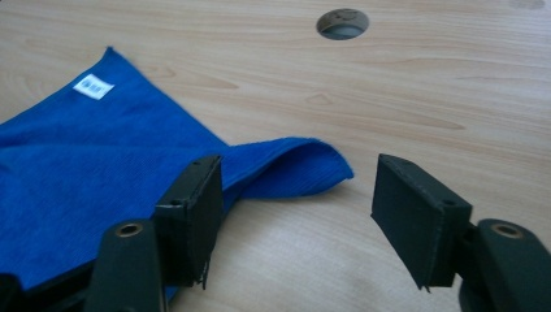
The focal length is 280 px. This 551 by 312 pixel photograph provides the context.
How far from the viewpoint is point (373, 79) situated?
226 millimetres

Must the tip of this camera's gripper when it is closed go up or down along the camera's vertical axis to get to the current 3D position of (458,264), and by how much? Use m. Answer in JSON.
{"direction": "down", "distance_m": 0.019}

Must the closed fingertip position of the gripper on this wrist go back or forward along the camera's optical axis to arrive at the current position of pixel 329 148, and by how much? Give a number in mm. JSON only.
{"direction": "forward", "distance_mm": 71}

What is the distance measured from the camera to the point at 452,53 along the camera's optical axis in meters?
0.23

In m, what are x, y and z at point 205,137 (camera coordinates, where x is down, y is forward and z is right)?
(-0.015, 0.223, -0.054)

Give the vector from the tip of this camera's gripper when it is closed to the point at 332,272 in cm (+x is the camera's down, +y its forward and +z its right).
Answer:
(5.7, 4.5, 2.3)

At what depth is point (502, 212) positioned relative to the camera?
0.521 ft

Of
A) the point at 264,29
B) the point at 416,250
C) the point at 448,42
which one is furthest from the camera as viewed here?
the point at 264,29

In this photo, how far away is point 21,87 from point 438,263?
1.359 feet

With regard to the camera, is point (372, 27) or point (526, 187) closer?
point (526, 187)

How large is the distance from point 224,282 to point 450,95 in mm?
203

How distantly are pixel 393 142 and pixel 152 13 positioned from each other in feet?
1.06

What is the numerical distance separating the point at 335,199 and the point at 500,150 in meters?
0.11

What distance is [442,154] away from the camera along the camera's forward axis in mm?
183

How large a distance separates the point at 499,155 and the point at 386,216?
133mm

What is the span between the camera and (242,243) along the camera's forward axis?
17.5cm

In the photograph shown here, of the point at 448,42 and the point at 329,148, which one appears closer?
the point at 329,148

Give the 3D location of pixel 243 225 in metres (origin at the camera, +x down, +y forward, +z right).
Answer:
(0.044, 0.181, -0.020)

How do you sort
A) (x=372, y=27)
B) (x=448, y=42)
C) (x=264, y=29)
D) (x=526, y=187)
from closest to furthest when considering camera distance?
(x=526, y=187) → (x=448, y=42) → (x=372, y=27) → (x=264, y=29)

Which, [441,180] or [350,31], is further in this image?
[350,31]

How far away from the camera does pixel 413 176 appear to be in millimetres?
85

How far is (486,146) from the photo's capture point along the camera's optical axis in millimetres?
181

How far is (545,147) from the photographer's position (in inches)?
6.84

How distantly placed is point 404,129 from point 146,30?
0.30m

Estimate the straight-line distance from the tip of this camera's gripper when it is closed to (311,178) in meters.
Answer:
0.07

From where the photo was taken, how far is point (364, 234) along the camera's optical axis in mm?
166

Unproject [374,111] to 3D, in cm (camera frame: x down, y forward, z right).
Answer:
(-3.4, 21.1, 7.5)
